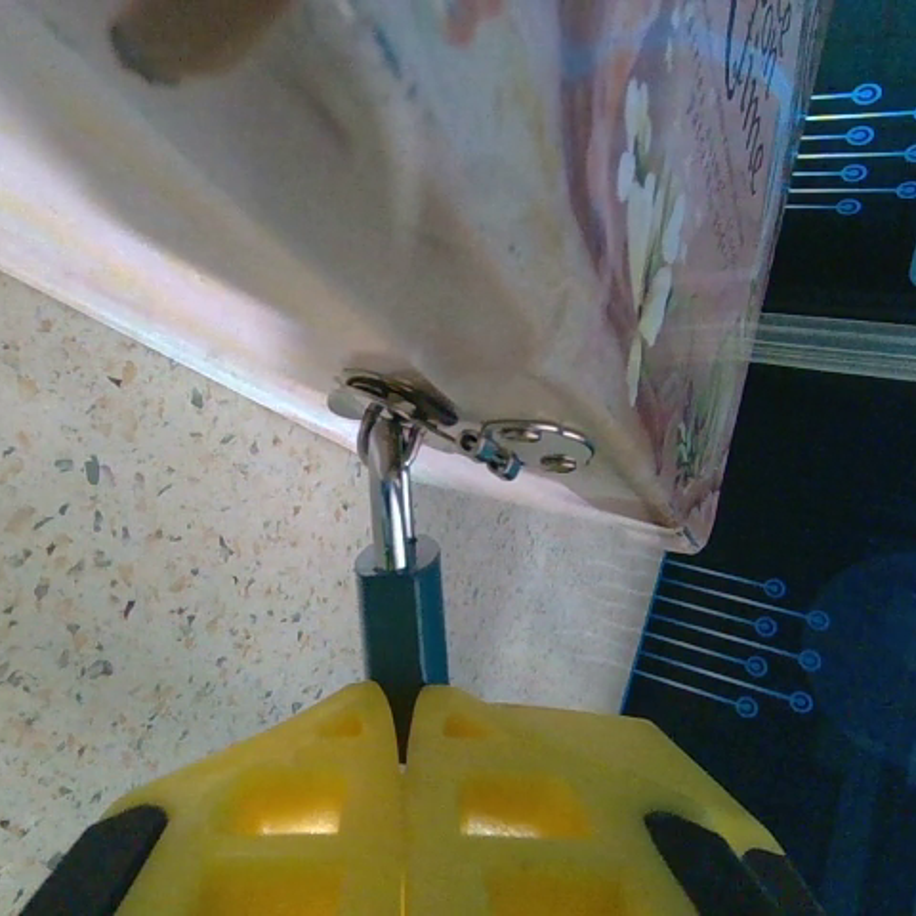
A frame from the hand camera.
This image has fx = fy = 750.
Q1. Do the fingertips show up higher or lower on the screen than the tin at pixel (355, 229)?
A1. Lower.

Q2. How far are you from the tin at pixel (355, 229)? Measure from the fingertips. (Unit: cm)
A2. 6.3 centimetres.

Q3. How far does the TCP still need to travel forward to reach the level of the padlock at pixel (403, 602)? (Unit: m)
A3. 0.006 metres.

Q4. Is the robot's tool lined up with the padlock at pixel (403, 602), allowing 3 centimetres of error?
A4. Yes.

